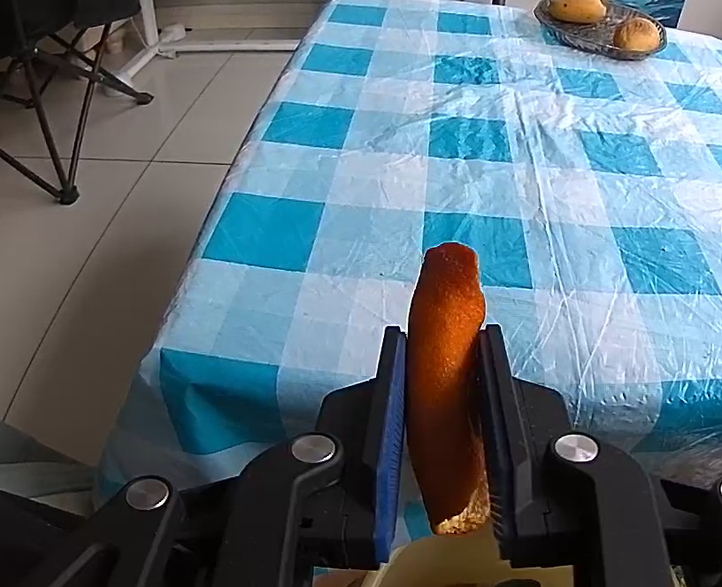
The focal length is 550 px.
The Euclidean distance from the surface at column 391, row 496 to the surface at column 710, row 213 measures 12.2 inches.
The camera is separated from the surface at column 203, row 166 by 42.3 inches.
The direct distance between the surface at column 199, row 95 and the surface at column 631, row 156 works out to 47.1 inches.
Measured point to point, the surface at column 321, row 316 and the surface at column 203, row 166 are 36.3 inches apart.
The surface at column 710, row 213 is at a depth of 11.5 inches.
